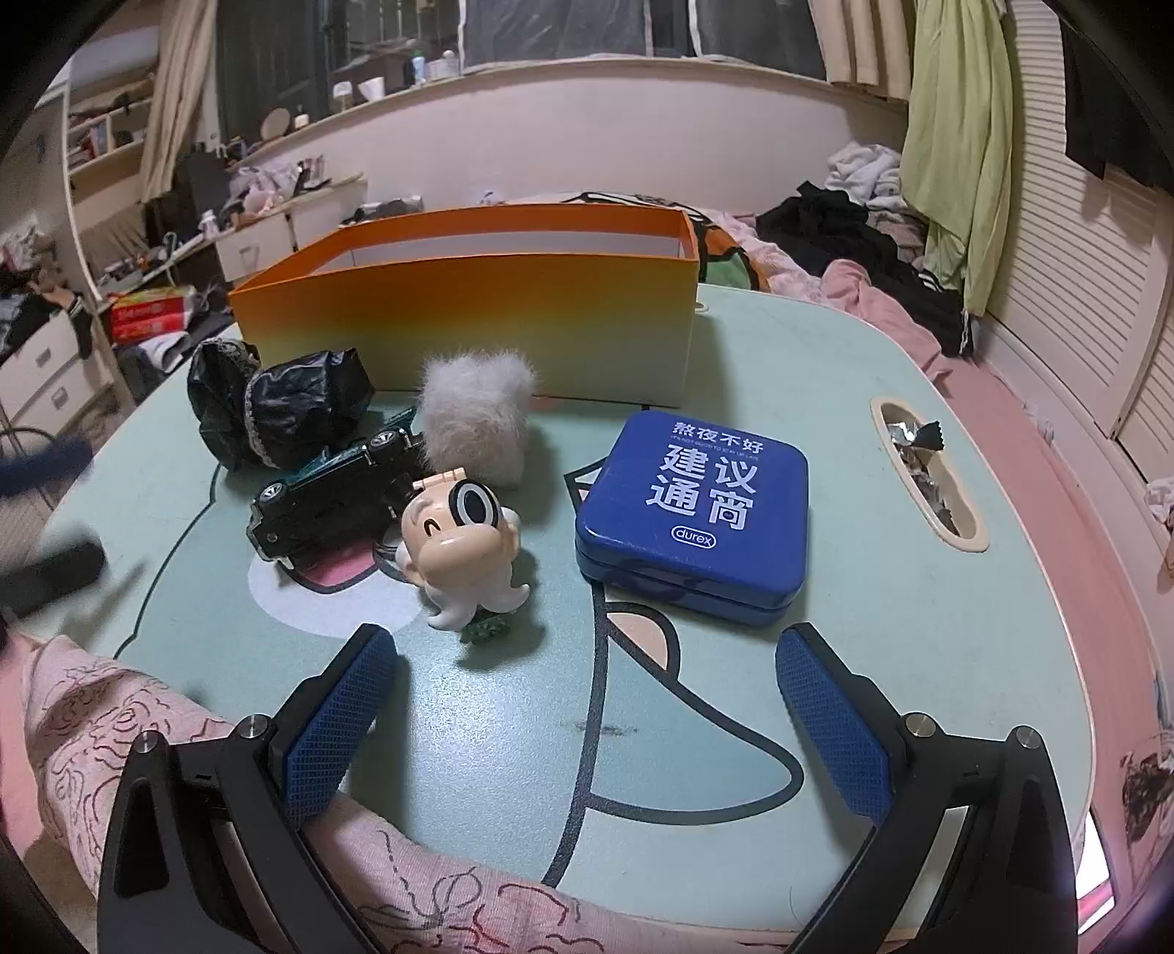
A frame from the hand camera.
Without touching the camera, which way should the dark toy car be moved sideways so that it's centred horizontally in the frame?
Right
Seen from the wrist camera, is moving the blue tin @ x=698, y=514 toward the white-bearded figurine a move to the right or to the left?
Left
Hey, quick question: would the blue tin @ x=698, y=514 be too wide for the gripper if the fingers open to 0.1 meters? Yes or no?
No
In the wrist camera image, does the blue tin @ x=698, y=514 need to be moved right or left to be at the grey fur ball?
Left
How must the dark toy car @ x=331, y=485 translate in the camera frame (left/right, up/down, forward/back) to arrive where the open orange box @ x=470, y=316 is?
0.039 meters to the right; 0.068 meters up; 0.032 meters forward
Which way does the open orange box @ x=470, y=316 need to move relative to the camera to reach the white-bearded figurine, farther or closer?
Closer
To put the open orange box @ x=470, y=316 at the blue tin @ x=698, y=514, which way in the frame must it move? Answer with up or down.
Down
